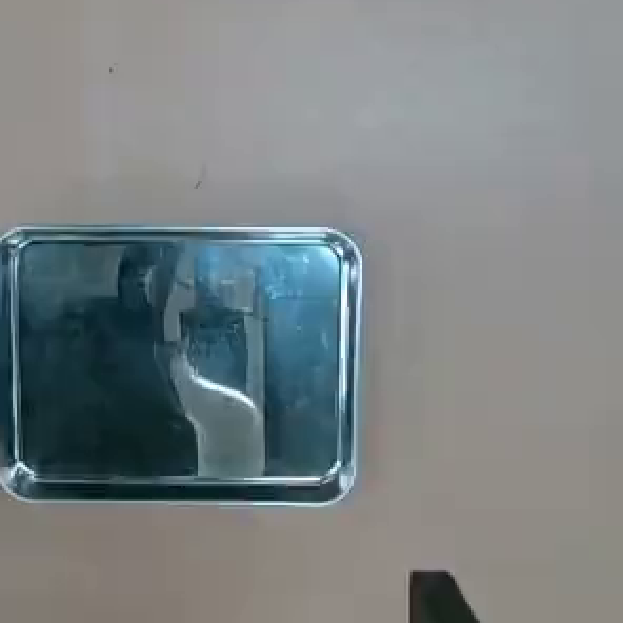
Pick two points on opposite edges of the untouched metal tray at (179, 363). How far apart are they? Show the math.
True size ≈ 20.1 cm
Edges: (172, 500), (176, 231)
Size in the image = √((176 − 172)² + (500 − 231)²) = 269 px
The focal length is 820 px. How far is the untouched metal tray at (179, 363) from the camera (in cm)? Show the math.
Depth = focal length × true size / size in the image = 820 × 20.1 / 269 = 61.3 cm
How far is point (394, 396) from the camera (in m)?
0.603
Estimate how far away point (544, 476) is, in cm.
60.6
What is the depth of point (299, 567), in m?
0.620
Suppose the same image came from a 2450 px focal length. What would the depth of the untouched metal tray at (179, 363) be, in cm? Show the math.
Depth = focal length × true size / size in the image = 2450 × 20.1 / 269 = 183.1 cm
